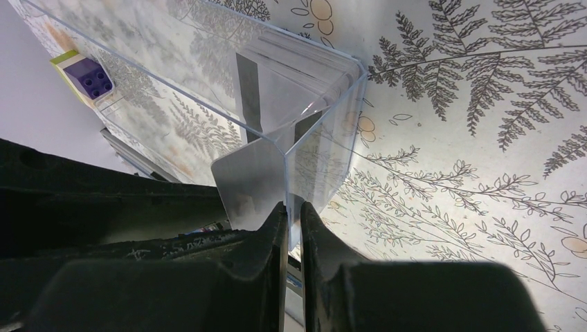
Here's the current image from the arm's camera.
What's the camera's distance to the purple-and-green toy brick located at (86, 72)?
36 cm
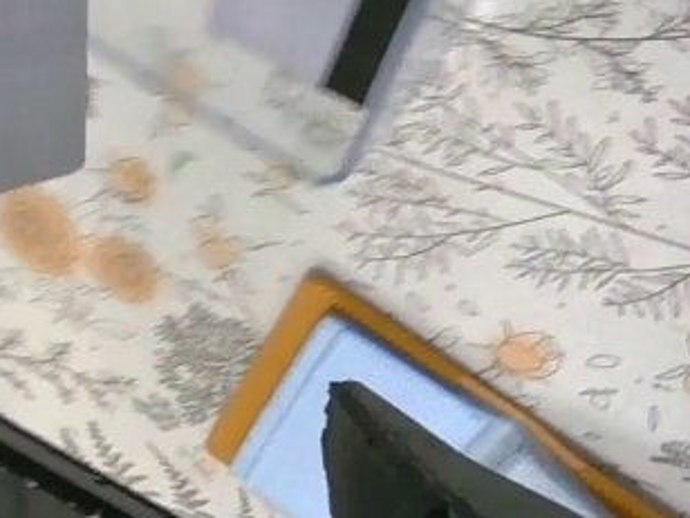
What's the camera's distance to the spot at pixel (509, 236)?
29 cm
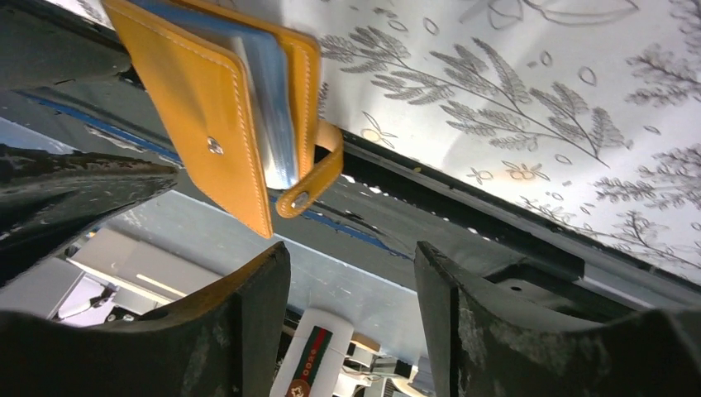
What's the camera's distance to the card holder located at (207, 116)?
14 cm
